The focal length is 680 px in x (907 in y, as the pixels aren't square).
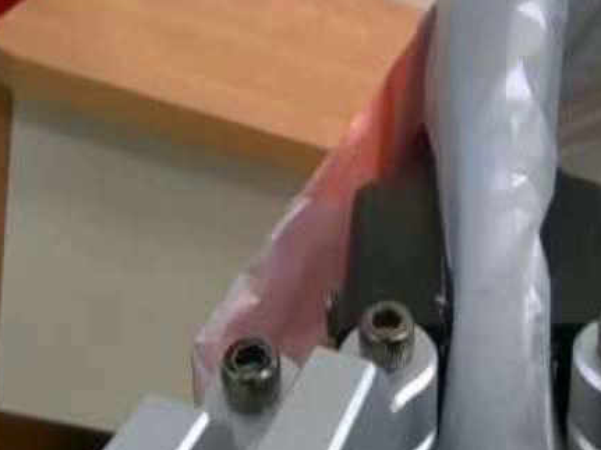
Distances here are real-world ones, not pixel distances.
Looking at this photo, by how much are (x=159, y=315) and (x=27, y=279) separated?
6.7 cm

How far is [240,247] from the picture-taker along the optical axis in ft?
1.207

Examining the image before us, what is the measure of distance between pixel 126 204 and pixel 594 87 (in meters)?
0.271

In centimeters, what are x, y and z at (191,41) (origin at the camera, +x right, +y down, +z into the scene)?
(-6.1, -8.0, 40.2)

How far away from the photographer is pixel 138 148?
0.348 m

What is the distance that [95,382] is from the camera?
0.400 meters

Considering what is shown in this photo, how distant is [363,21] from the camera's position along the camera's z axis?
54.7 cm

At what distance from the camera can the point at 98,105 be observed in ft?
1.085

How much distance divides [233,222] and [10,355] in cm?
13.3

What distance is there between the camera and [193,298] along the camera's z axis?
38.0 centimetres

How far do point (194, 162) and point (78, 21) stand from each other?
8.9 centimetres

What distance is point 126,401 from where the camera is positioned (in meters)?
0.404

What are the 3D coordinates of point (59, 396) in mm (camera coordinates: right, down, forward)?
(-129, 69, 402)

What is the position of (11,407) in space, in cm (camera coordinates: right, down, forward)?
(-15.5, 7.4, 40.5)

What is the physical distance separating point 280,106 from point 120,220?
9.2 cm

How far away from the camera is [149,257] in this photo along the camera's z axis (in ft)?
1.218

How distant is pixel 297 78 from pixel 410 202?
0.967ft

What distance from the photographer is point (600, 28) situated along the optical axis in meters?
0.124
